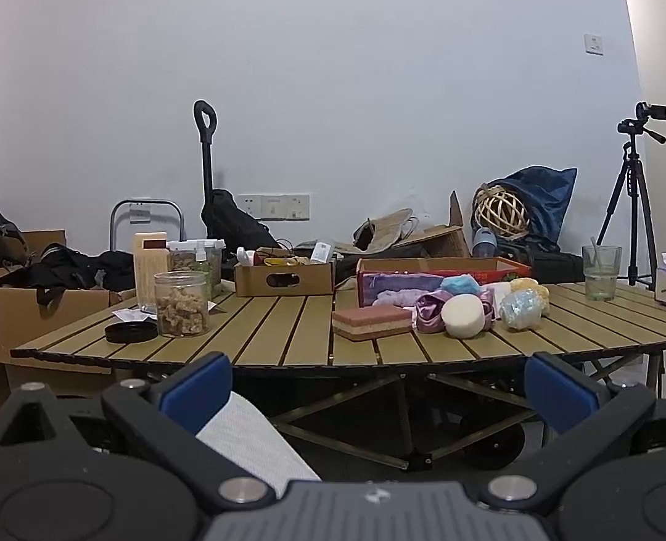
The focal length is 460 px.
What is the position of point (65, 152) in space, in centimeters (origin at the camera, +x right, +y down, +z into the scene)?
(-107.0, -44.2, 156.1)

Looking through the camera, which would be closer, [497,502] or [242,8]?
[497,502]

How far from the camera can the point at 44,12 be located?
147.7 centimetres

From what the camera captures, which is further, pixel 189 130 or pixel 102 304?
pixel 189 130

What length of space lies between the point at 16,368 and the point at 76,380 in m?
0.222

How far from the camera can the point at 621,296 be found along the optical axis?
83.8cm

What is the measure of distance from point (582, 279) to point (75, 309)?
54.44 inches

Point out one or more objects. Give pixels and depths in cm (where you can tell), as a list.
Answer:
- table (285, 322): 75.9 cm
- blue puff (461, 285)
- pink sponge (373, 323): 66.3 cm
- purple cloth (428, 311): 66.6 cm
- white round sponge (465, 316): 61.7 cm

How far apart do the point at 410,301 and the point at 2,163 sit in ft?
5.944

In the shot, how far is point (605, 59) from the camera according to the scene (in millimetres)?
1524

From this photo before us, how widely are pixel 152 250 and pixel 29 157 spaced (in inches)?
46.54

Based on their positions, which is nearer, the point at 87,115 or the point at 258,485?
the point at 258,485

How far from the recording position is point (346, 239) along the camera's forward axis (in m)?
1.615

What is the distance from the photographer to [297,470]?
26.1 cm

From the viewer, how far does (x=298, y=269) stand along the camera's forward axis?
0.999 meters

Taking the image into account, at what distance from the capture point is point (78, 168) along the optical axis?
1.571m

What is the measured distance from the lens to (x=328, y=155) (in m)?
1.582

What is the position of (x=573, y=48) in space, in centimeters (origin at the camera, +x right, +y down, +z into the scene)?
(96.1, -89.7, 152.2)
